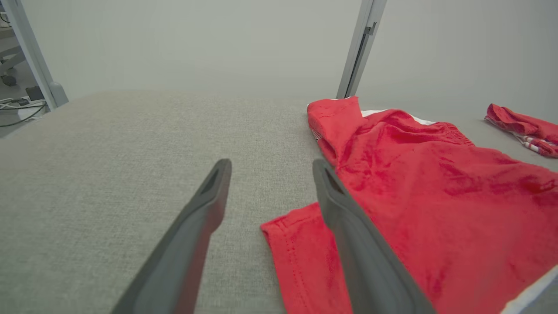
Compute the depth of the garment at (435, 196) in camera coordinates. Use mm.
215 millimetres
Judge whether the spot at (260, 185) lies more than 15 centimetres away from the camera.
yes
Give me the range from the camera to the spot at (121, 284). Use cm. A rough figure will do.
14 centimetres
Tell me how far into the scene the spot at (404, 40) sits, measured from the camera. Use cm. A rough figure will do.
63 centimetres
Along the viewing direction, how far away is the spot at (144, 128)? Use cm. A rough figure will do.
29 centimetres
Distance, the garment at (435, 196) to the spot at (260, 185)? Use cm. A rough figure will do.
18 centimetres
